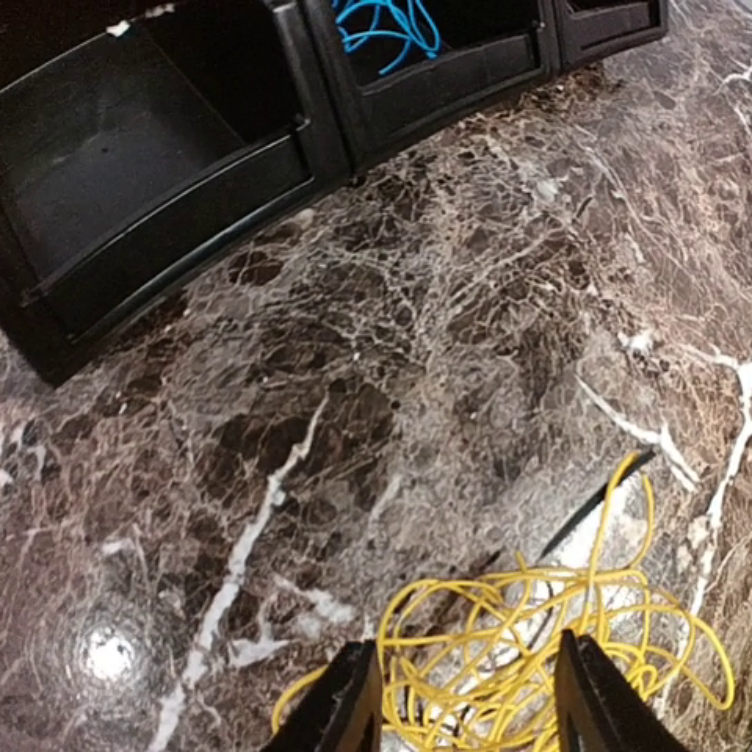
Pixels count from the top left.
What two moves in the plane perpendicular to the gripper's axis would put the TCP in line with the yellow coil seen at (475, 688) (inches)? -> The gripper should go 0.1 inches to the right and 3.0 inches down.
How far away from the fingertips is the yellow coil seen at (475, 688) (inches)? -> About 3.4 inches straight-line.
